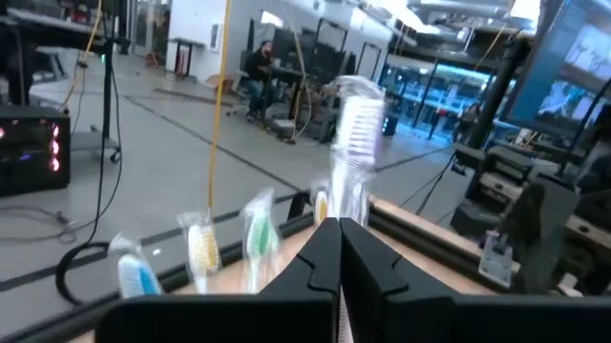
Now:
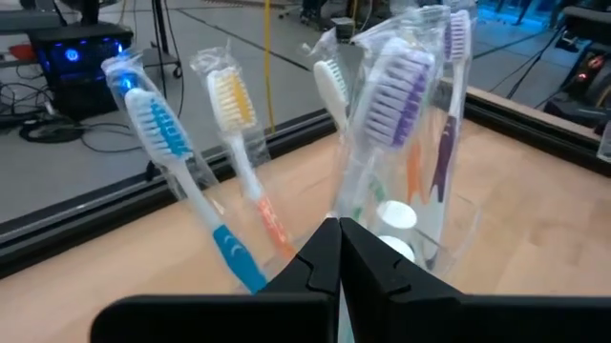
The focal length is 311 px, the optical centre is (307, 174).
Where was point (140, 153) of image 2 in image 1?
[55, 243]
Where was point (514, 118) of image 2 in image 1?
[418, 234]
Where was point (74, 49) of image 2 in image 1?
[2, 127]
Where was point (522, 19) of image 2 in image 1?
[432, 135]
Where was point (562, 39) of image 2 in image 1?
[455, 165]
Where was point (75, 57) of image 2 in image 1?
[0, 136]
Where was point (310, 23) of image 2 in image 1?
[255, 121]
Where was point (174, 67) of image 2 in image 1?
[112, 151]
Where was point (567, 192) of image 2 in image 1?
hidden
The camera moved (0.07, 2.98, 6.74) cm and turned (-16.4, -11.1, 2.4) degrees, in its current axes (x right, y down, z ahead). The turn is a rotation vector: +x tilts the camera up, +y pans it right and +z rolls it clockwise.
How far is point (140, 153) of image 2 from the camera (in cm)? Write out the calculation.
Match in image 1: (55, 243)
Lens distortion: small
Corrected for the turn = (55, 243) rotated by (16.4, 11.1, -2.4) degrees = (147, 158)
Shift in x = 147 − 140 = 7 px, too small to triangulate
Depth ≈ 170.7 cm
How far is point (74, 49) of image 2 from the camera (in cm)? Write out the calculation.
Match in image 1: (2, 127)
Lens distortion: small
Corrected for the turn = (2, 127) rotated by (16.4, 11.1, -2.4) degrees = (82, 55)
Shift in x = 82 − 74 = 8 px, too small to triangulate
Depth ≈ 177.4 cm
